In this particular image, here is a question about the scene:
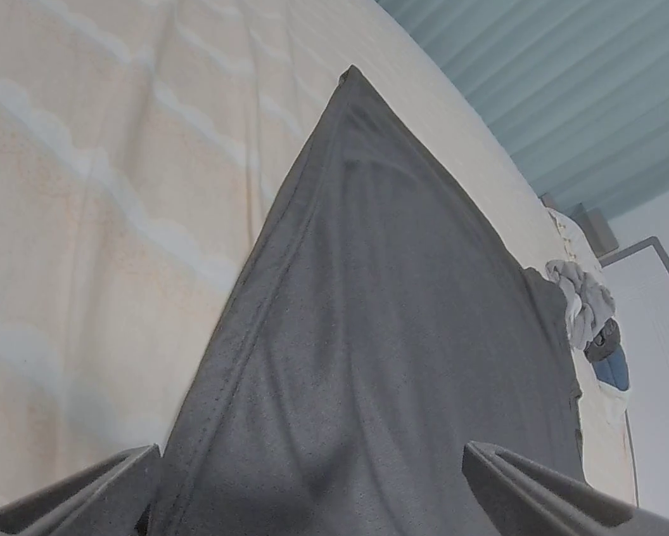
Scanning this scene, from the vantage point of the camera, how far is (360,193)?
0.244m

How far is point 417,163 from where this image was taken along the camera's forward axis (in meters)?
0.344

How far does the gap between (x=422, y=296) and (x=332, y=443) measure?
13.5 cm

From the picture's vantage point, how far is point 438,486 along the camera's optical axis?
172 mm

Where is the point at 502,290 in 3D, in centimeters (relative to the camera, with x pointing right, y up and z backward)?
(20.1, -2.5, -37.2)

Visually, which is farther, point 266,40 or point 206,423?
point 266,40

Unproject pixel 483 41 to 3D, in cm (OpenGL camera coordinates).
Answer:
(67.4, 101.2, -125.4)

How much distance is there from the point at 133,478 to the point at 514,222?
72.0 cm

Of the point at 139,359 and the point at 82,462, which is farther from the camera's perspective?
the point at 139,359

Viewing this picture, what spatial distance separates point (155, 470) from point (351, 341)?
0.114 metres

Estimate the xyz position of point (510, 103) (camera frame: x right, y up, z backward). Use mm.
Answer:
(852, 797, -1410)

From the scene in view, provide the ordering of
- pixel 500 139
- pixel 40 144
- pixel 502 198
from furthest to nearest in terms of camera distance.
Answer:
pixel 500 139 → pixel 502 198 → pixel 40 144

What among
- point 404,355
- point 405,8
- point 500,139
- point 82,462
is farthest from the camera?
point 500,139

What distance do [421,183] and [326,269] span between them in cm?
19.1

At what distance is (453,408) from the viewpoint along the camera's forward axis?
213 millimetres

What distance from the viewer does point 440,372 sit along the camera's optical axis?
8.62 inches

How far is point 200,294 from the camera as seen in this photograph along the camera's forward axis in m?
0.133

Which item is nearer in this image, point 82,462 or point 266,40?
point 82,462

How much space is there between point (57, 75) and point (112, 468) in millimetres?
179

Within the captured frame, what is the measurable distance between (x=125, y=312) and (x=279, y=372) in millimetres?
69

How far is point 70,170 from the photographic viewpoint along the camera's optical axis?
11.0cm

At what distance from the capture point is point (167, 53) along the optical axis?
7.03 inches

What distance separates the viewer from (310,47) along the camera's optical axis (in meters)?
0.338
